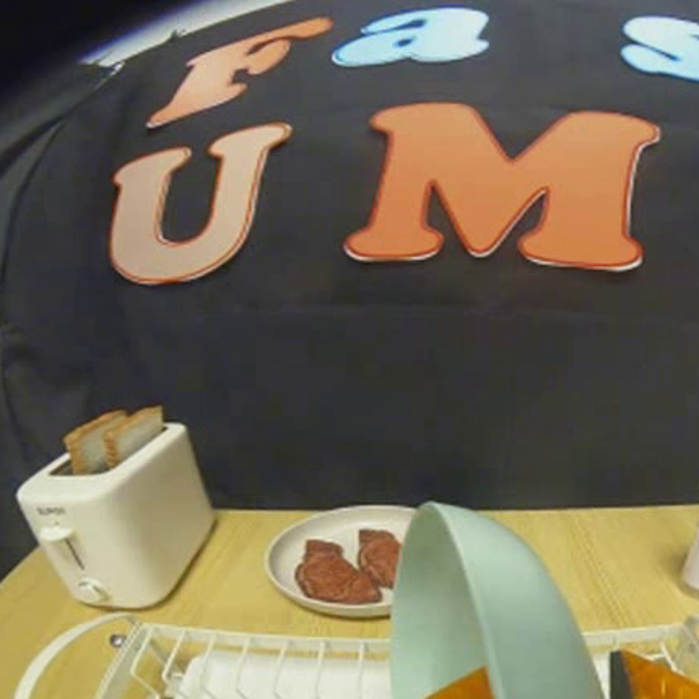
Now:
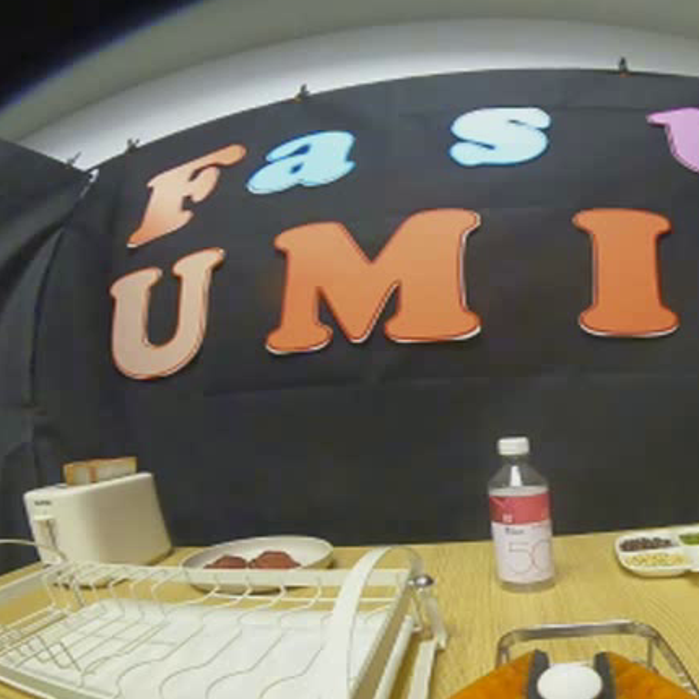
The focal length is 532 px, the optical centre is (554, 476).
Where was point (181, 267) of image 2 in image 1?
[222, 146]
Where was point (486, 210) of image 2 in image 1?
[667, 125]
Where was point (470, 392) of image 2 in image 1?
[608, 334]
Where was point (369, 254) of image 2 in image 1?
[509, 150]
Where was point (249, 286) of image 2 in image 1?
[326, 171]
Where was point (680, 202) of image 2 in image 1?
out of view
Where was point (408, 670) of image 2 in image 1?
out of view
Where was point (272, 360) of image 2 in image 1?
[351, 267]
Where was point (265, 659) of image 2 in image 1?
out of view
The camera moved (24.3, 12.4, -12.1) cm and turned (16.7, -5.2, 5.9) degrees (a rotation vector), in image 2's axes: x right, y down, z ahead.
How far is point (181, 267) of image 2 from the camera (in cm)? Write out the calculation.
Same point in image 1: (222, 146)
Lens distortion: too large to triangulate
Estimated depth: about 71.2 cm
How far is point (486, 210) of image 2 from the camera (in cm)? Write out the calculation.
Same point in image 1: (667, 125)
Lens distortion: too large to triangulate
Estimated depth: about 73.8 cm
